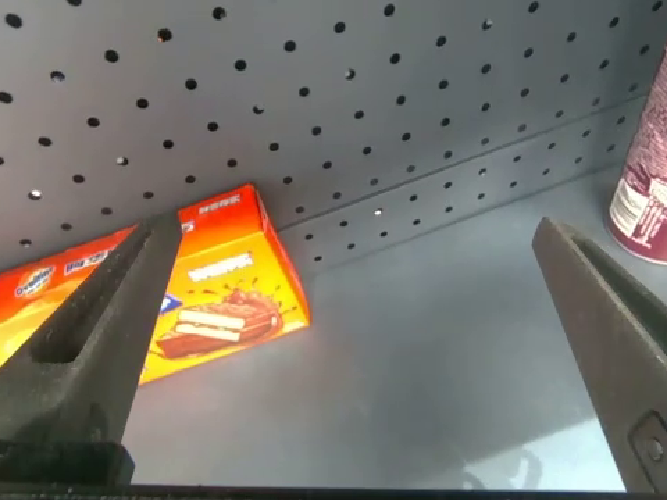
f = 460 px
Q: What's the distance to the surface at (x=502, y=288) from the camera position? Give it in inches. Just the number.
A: 11.8
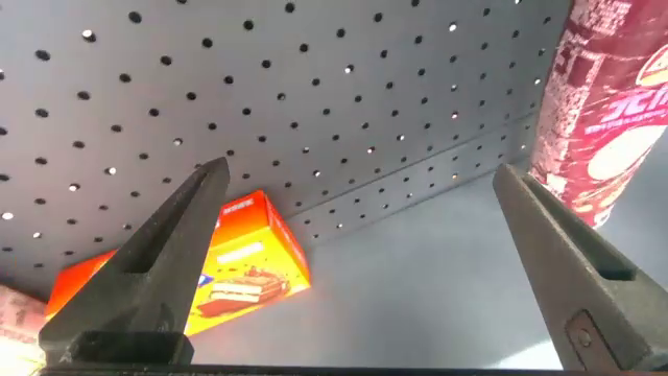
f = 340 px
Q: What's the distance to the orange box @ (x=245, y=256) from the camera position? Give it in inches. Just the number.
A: 10.1
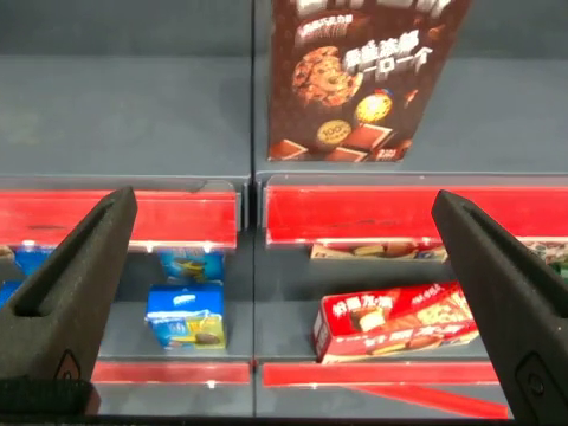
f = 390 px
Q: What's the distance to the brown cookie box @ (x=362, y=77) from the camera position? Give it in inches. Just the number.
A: 8.1
